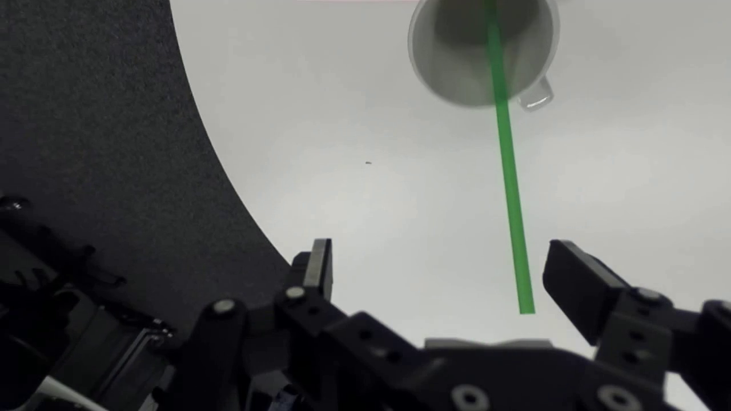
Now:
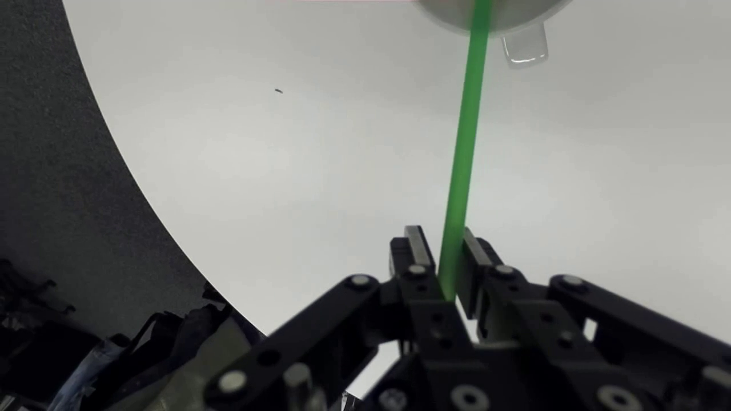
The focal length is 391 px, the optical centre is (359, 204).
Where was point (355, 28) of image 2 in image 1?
[411, 104]
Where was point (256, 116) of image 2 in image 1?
[356, 184]
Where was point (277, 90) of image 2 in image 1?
[367, 162]
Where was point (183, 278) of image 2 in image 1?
hidden
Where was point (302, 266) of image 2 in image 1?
[425, 291]
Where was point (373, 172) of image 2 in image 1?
[459, 200]
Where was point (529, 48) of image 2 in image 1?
[537, 95]
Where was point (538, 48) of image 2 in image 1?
[544, 93]
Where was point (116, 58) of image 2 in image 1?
[253, 174]
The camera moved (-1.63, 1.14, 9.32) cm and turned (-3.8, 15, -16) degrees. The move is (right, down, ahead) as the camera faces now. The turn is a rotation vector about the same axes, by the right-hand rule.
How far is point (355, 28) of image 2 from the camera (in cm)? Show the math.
Match in image 1: (411, 104)
Lens distortion: small
With the camera's turn undone = (411, 104) rotated by (3.8, -15, 16) degrees = (339, 81)
Shift in y = 81 − 28 = 53 px
Pixels from centre = 81 − 204 = -123 px
Depth = (focal length × move down − pixels from centre × move ahead) / shift = (391 × 1.14 − (-123) × 9.32) / 53 = (445.74 − (-1146.36)) / 53 = 1592.1 / 53 = 30.0 cm
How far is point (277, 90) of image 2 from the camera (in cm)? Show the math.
Match in image 1: (367, 162)
Lens distortion: small
With the camera's turn undone = (367, 162) rotated by (3.8, -15, 16) degrees = (279, 124)
Shift in y = 124 − 90 = 34 px
Pixels from centre = 124 − 204 = -80 px
Depth = (focal length × move down − pixels from centre × move ahead) / shift = (391 × 1.14 − (-80) × 9.32) / 34 = (445.74 − (-745.6)) / 34 = 1191.34 / 34 = 35.0 cm
